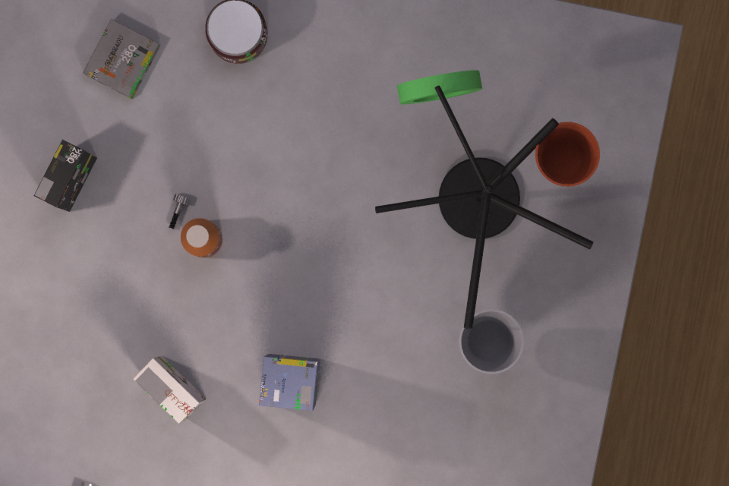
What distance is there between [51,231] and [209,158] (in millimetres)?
246

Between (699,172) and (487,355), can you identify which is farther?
(699,172)

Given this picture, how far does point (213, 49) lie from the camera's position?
3690 mm

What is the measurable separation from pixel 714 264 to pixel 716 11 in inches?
16.58

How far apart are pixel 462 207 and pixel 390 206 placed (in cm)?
22.4

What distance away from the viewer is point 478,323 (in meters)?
3.626

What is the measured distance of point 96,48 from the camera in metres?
3.701

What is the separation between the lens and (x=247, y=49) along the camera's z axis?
363.3cm

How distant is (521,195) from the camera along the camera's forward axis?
372.5cm

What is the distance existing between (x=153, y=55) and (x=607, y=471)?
1.163 m

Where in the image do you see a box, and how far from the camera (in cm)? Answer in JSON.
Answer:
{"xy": [65, 176], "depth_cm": 356.6}

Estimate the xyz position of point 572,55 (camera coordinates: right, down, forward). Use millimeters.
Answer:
(294, -265, 3730)

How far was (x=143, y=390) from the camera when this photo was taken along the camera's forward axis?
3.717 metres

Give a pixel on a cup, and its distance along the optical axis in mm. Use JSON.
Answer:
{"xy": [568, 155], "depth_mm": 3562}

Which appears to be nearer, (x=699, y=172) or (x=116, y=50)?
(x=116, y=50)

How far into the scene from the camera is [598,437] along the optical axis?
12.191 ft

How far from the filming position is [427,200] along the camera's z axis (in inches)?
138.54

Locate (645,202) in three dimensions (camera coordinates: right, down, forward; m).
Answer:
(0.397, -0.057, 3.724)

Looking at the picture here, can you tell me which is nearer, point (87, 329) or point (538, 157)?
point (538, 157)
